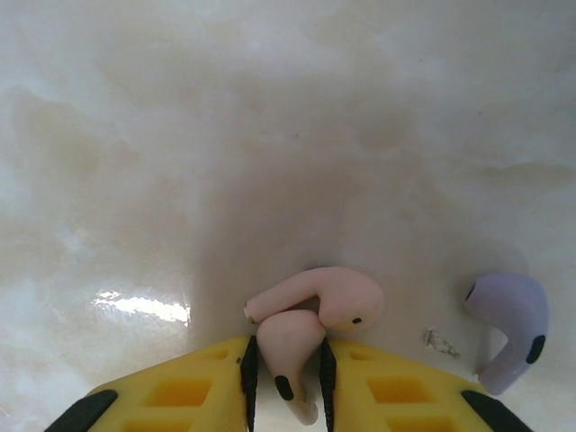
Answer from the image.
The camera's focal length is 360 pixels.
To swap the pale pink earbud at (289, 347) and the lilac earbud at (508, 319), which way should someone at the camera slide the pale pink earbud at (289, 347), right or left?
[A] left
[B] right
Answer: B
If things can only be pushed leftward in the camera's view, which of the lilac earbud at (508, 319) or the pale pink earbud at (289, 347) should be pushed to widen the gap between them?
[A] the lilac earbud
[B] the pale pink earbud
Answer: B
